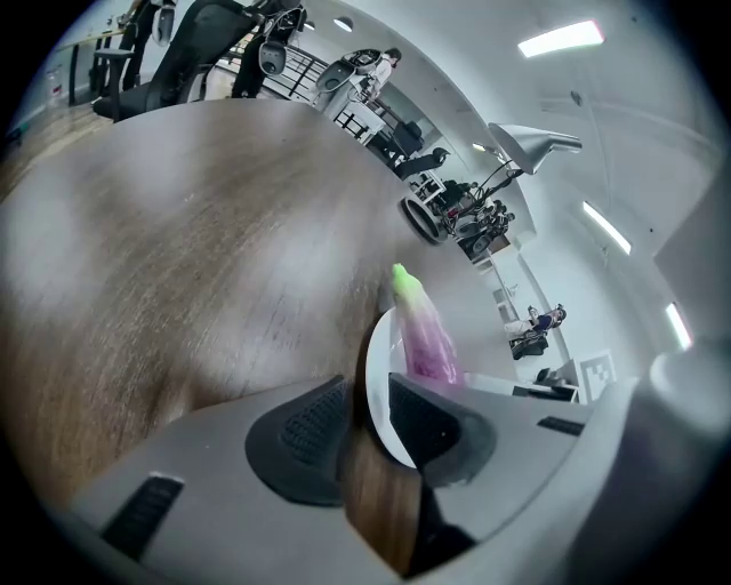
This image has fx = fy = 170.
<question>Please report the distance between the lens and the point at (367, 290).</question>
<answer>Roughly 17.3 cm from the viewpoint.</answer>
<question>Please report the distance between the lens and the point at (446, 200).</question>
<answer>Roughly 365.9 cm from the viewpoint.</answer>
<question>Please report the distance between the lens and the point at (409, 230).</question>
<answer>Roughly 33.9 cm from the viewpoint.</answer>
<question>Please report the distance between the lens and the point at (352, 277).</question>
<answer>Roughly 16.7 cm from the viewpoint.</answer>
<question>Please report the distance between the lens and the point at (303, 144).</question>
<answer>Roughly 22.2 cm from the viewpoint.</answer>
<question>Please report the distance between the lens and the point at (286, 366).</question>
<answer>Roughly 9.4 cm from the viewpoint.</answer>
